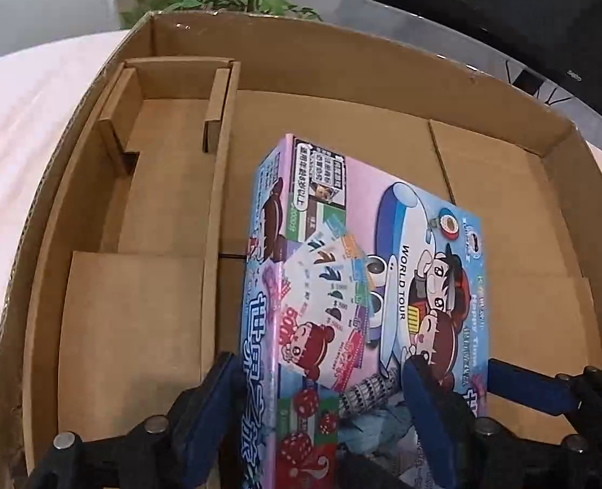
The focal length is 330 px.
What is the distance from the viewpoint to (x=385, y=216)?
139 mm

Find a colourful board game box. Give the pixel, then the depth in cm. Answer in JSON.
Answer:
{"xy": [374, 287], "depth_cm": 12.5}

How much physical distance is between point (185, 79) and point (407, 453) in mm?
240

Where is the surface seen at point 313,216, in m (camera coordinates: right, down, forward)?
(0.005, -0.010, 0.122)

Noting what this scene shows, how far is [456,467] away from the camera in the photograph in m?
0.06

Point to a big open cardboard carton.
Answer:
(347, 37)

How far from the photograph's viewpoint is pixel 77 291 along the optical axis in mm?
130

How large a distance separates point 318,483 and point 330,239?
0.09 metres

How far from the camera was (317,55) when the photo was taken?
23.1 centimetres

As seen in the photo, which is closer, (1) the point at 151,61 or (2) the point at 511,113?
(1) the point at 151,61

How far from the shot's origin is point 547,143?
29.0cm

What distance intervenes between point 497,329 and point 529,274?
7.1 centimetres

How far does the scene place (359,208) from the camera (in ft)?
0.44

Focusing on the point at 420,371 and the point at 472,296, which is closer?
the point at 420,371

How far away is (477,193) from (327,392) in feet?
0.73

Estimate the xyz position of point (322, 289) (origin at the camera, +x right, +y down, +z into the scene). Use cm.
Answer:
(0.7, 1.6, 11.5)

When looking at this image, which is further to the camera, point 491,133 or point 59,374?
point 491,133

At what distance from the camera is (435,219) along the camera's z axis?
155 millimetres

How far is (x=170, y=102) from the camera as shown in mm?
204
